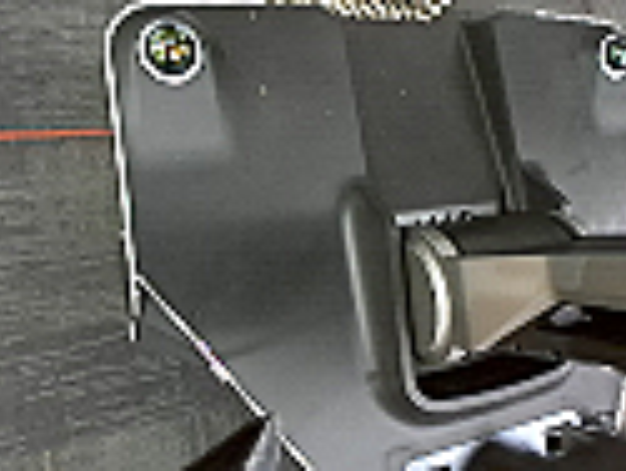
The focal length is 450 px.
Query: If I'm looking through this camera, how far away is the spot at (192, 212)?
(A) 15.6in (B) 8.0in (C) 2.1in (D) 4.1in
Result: (A)
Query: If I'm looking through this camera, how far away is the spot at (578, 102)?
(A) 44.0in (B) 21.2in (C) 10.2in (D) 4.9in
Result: (B)
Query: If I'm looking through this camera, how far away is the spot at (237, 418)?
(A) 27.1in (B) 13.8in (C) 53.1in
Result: (A)
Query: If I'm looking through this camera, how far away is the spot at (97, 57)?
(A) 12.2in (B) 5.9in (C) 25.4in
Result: (C)
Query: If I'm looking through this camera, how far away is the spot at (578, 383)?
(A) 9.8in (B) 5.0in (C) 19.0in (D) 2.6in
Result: (C)
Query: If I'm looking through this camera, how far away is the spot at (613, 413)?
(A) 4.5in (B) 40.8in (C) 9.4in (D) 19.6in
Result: (D)
